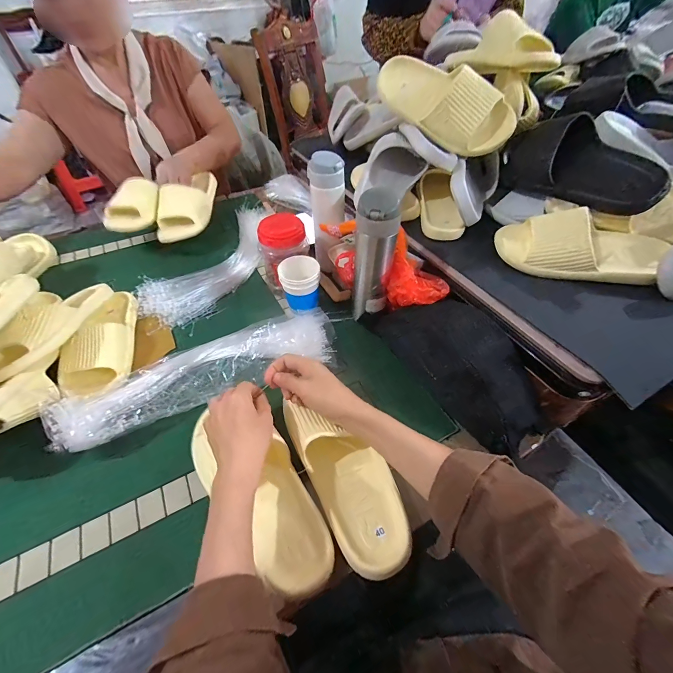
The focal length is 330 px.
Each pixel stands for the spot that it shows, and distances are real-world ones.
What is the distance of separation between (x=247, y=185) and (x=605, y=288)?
1.261 metres

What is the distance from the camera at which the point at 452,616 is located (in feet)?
1.407

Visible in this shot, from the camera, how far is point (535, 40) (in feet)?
1.717

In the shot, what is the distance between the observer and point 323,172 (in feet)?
1.894

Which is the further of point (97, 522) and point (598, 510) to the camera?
point (598, 510)

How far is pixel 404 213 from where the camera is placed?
0.667 metres

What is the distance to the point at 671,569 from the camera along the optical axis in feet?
3.078

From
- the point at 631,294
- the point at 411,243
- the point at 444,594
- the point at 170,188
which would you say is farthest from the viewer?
the point at 170,188

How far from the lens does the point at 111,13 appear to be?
2.551ft

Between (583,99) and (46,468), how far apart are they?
1.016m

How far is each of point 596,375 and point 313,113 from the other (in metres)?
2.108

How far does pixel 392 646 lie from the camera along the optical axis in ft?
1.383

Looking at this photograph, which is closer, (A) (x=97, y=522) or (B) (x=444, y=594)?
(A) (x=97, y=522)

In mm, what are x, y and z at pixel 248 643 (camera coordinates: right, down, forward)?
(-64, 224, 239)

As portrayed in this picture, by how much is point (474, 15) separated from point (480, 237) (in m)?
0.822

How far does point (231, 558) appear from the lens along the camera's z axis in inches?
10.72

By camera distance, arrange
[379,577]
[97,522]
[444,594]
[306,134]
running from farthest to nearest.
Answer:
[306,134], [444,594], [97,522], [379,577]

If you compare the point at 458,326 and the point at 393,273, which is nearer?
the point at 458,326

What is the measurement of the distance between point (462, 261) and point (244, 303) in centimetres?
42.7

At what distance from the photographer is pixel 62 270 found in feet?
2.447

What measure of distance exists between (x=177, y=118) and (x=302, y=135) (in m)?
1.086

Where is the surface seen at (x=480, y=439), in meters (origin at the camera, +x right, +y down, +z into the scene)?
(0.196, 0.140, 0.448)

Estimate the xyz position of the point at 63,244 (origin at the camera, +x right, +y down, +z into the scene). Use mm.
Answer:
(-688, -233, 828)
